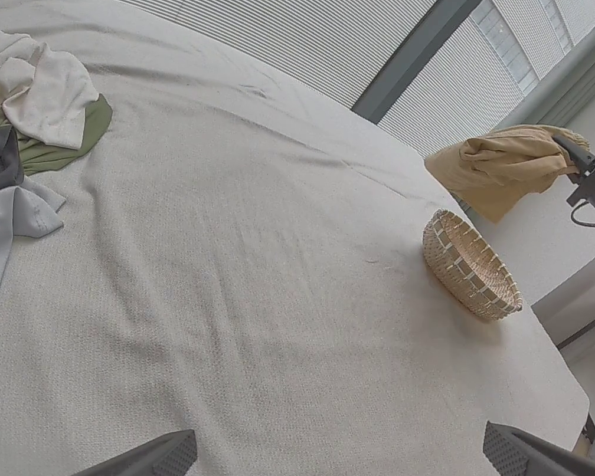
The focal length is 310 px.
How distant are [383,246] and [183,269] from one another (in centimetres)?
35.2

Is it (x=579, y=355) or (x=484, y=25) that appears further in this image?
(x=579, y=355)

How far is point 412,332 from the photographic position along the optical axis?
389 millimetres

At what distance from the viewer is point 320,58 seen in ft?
4.087

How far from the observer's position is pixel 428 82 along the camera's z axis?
134.0 cm

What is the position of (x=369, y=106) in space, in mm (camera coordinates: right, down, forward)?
(336, -643, 1411)

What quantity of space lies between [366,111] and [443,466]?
57.76 inches

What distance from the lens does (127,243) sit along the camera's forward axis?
0.263m

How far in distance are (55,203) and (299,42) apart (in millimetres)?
1229

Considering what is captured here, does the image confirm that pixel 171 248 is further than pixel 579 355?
No

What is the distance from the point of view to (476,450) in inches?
11.19

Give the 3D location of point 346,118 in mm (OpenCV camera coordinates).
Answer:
(175, -454, 1117)

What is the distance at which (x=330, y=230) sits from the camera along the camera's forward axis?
46.0 centimetres

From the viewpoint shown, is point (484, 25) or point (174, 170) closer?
point (174, 170)

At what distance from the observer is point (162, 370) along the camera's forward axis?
20.3 cm

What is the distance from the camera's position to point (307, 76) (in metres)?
1.285

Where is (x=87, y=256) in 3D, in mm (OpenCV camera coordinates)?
(-177, 11, 232)

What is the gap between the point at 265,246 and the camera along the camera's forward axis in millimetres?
360

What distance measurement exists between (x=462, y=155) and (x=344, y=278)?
0.228 metres

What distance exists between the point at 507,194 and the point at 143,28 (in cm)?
90.8

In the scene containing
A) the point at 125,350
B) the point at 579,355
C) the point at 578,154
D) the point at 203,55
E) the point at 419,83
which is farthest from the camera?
the point at 579,355

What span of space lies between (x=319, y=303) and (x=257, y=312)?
3.23 inches

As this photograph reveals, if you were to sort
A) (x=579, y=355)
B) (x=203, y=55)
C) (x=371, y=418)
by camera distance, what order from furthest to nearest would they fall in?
1. (x=579, y=355)
2. (x=203, y=55)
3. (x=371, y=418)
